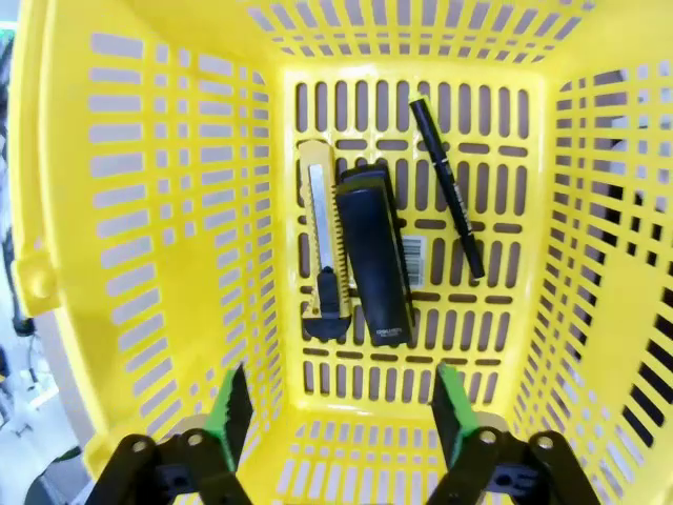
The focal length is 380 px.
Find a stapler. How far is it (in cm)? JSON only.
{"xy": [372, 258], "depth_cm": 24.1}
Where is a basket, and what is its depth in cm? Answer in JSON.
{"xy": [159, 221], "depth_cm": 17.4}
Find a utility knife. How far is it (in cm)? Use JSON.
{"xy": [321, 246], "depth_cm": 27.6}
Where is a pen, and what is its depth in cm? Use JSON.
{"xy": [447, 189], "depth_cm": 24.1}
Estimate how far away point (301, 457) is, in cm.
29.6
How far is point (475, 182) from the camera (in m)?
0.244
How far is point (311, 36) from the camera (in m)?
0.199
